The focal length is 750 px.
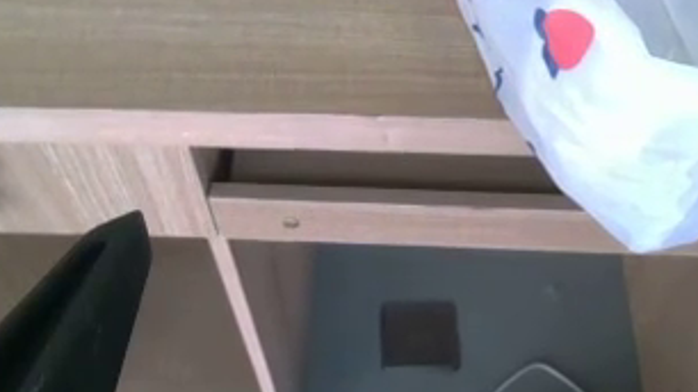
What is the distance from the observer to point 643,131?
323 mm

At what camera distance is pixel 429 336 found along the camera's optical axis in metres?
1.10

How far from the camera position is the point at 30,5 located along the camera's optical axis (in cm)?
48.7

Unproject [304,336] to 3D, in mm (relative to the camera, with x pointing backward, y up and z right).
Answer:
(-1043, -200, -63)

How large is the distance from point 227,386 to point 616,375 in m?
0.55

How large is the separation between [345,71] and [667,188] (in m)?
0.19

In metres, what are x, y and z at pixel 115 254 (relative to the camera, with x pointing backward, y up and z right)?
(-0.121, -0.010, -0.038)

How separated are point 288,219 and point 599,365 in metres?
0.70

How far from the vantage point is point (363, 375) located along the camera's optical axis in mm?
1062

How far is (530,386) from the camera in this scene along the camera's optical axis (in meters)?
1.04

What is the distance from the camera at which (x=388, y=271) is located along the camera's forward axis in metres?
1.17

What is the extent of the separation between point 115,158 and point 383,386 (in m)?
0.67

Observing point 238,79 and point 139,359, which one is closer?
point 238,79

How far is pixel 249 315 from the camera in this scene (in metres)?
0.67

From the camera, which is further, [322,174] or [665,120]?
[322,174]

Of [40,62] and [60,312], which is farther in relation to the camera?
[40,62]

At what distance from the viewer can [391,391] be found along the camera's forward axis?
104.5 cm

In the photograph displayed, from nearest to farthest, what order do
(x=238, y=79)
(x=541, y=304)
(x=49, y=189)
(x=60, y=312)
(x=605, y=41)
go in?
(x=60, y=312) → (x=605, y=41) → (x=238, y=79) → (x=49, y=189) → (x=541, y=304)

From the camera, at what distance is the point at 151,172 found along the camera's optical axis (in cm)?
49.4

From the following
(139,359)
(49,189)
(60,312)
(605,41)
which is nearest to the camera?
(60,312)

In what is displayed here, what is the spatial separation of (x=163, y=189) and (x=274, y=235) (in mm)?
86

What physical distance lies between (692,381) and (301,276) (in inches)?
19.59

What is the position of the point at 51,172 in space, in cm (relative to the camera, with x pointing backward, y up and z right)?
(-49.7, 1.4, -19.4)
